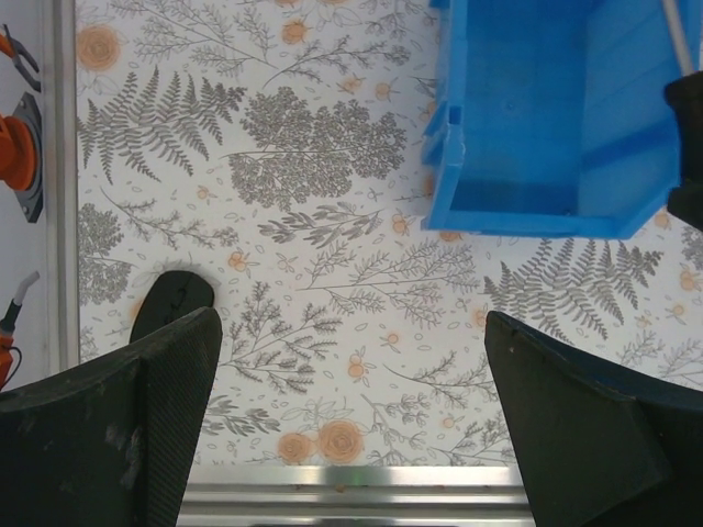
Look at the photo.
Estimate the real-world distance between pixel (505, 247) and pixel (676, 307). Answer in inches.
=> 6.3
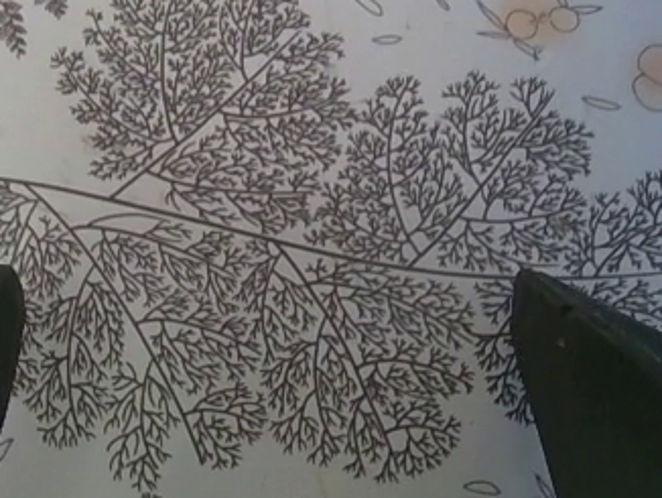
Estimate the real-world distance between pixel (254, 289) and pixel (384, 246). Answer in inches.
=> 1.1
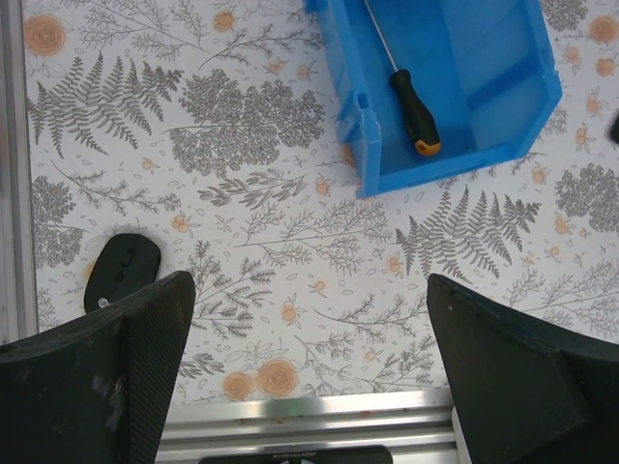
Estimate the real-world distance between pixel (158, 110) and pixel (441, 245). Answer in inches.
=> 12.5
